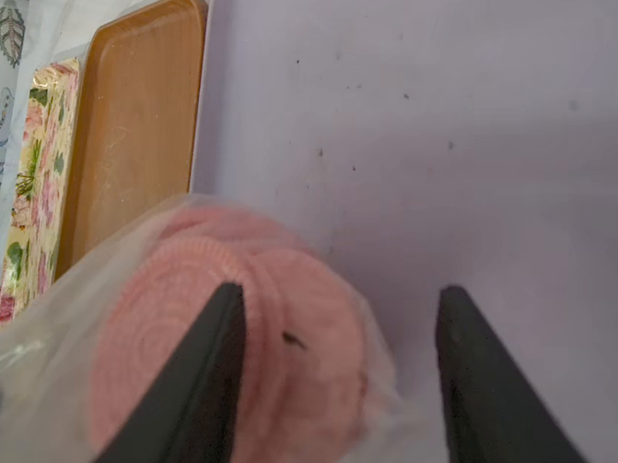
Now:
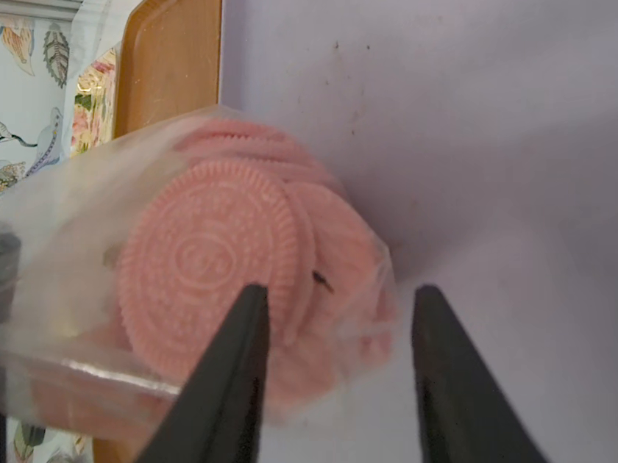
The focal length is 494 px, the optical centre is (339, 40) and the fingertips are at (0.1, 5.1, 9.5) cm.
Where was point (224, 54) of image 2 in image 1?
[201, 120]
